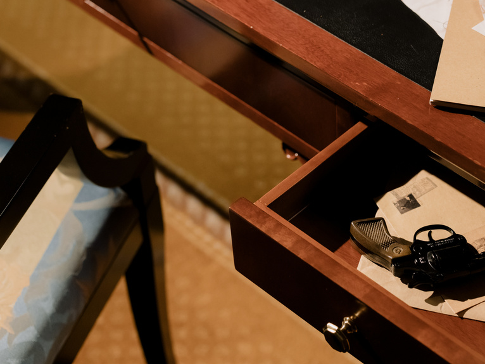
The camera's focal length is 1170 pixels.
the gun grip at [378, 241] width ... 35 millimetres
